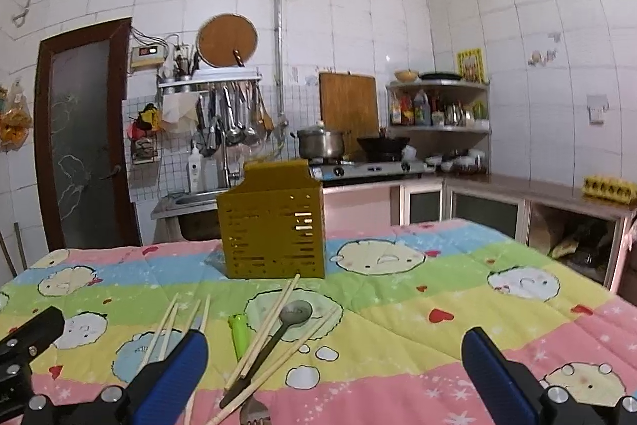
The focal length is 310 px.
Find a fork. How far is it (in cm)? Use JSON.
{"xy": [255, 419], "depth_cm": 19.5}
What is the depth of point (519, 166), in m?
1.750
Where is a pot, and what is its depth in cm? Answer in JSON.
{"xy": [320, 143], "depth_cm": 150.2}
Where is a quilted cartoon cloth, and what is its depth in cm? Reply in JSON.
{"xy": [482, 311], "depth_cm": 29.8}
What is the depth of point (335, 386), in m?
0.226
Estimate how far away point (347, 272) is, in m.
0.447
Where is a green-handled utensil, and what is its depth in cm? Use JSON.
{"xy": [239, 336], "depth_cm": 29.3}
